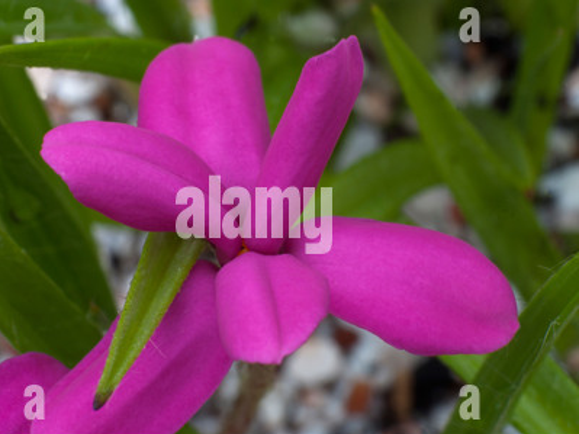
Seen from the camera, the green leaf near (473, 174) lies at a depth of 0.09 m.
